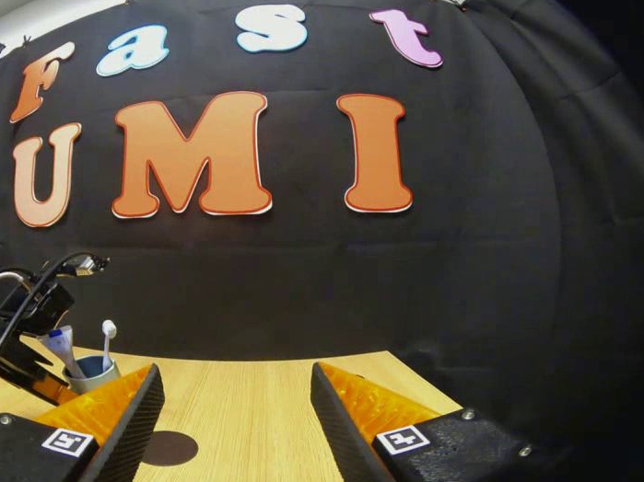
Along the viewing direction, how far away is the surface at (459, 315)? Use m.
Answer: 0.619 m
what depth is the surface at (453, 297) at
Use m.
Answer: 0.615 m
does the surface at (181, 112) exceed 1 m in distance from the camera
Answer: no
